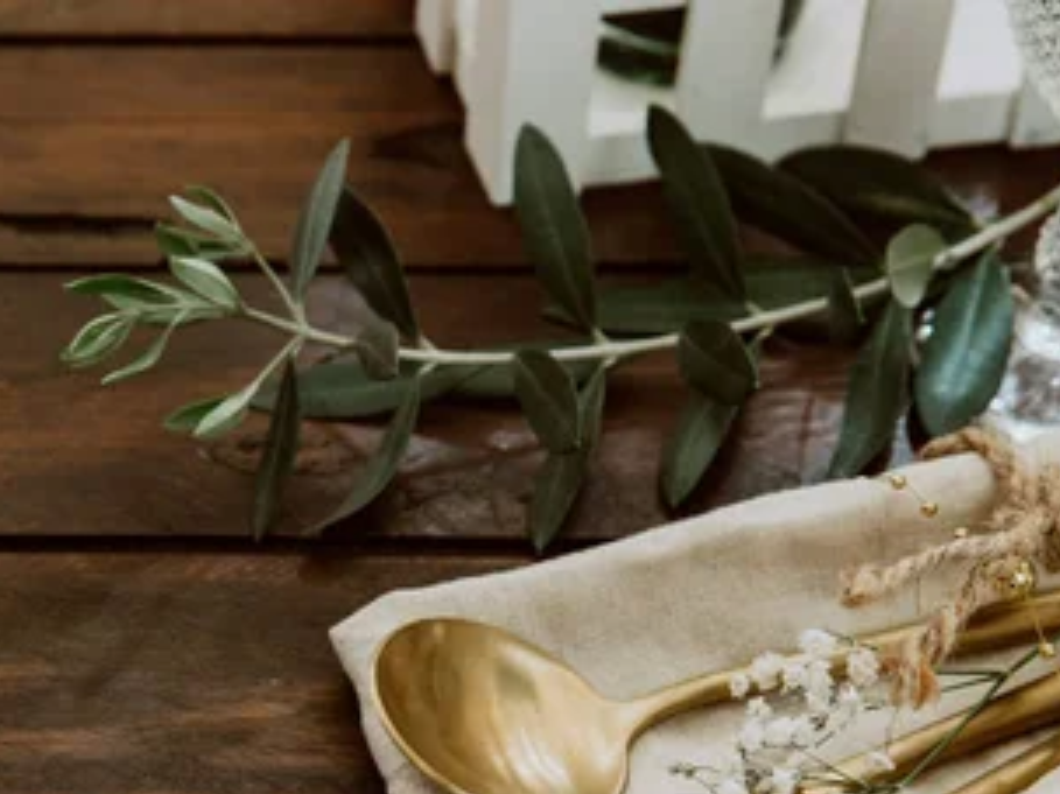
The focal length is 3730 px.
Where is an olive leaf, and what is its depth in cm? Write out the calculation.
Position in the image: (554, 229)
Opposite edges: (526, 127), (582, 327)
Span in the image = sqrt((582 - 526)^2 + (327 - 127)^2) = 208 px
Physical span ≈ 5.4 cm
Depth = focal length * physical span / span in the image = 3730 * 5.4 / 208 = 96.8 cm
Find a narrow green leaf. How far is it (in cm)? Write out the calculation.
Position in the image: (390, 393)
Opposite edges: (257, 400), (512, 379)
Span in the image = sqrt((512 - 257)^2 + (400 - 379)^2) = 256 px
Physical span ≈ 6.6 cm
Depth = focal length * physical span / span in the image = 3730 * 6.6 / 256 = 96.2 cm
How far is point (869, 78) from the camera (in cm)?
103.8
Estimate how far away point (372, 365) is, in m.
0.956
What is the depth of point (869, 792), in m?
0.850
